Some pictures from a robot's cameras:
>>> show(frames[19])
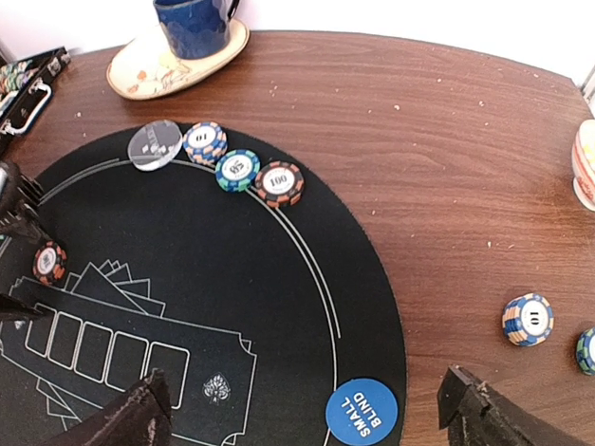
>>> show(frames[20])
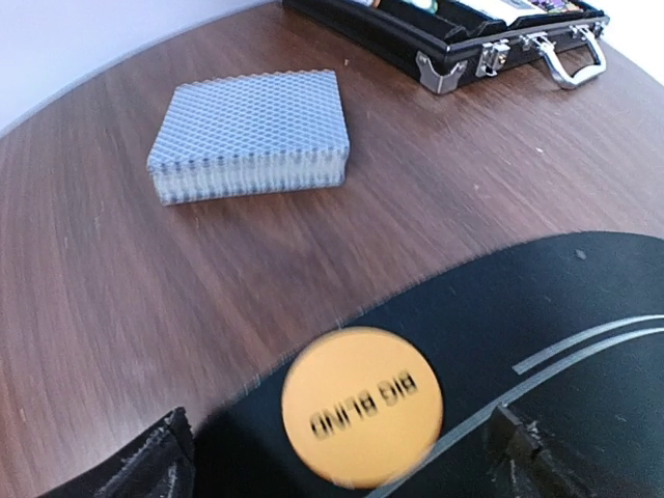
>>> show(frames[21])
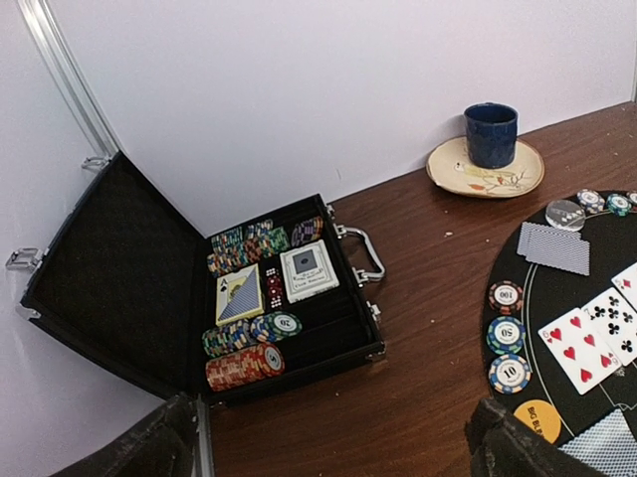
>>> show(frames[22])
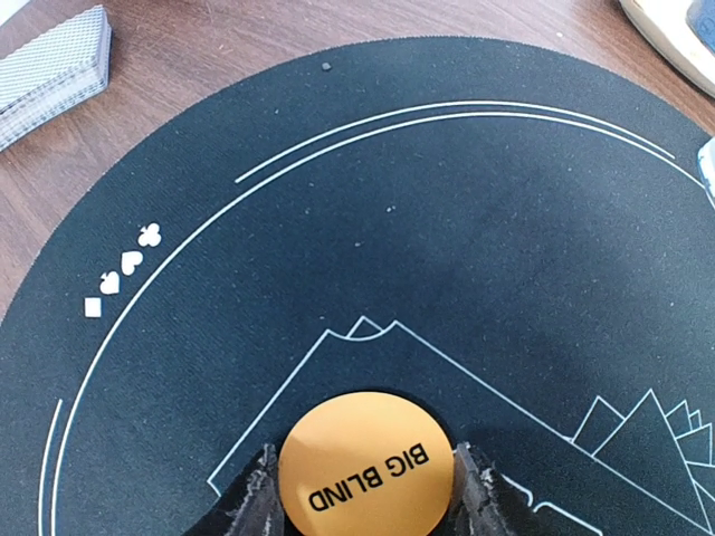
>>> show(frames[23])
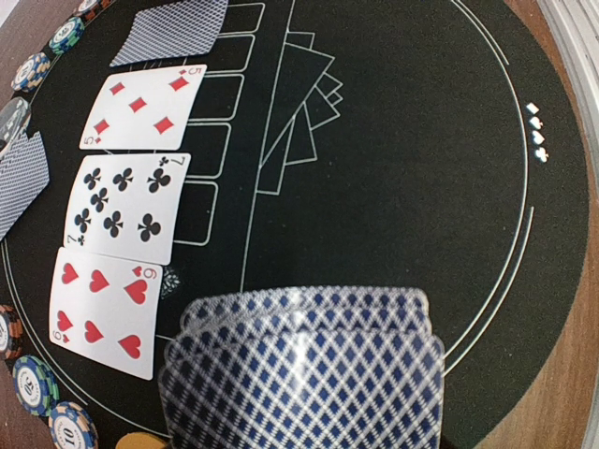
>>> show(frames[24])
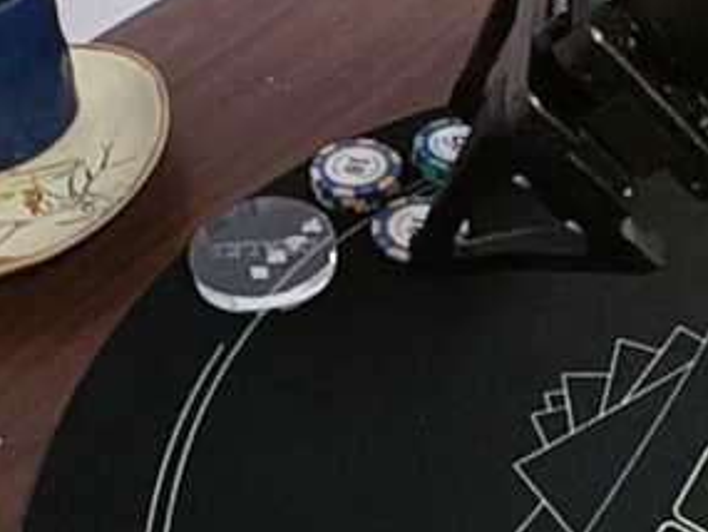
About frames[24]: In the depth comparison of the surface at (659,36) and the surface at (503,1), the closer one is the surface at (659,36).
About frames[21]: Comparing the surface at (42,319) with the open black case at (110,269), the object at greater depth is the open black case at (110,269).
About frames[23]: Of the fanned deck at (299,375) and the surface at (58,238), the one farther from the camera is the surface at (58,238).
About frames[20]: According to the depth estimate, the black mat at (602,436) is 9 cm from the camera.
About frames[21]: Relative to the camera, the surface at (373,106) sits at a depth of 49 cm.
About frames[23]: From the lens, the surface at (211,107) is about 17 cm away.
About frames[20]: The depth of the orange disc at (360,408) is 10 cm.
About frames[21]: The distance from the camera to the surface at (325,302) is 39 cm.
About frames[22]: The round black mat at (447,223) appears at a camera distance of 12 cm.
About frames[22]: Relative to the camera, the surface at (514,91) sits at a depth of 14 cm.
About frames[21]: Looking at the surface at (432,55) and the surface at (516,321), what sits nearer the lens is the surface at (516,321).
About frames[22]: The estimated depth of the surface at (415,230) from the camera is 12 cm.
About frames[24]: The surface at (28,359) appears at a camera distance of 32 cm.
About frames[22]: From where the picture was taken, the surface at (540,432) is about 10 cm away.
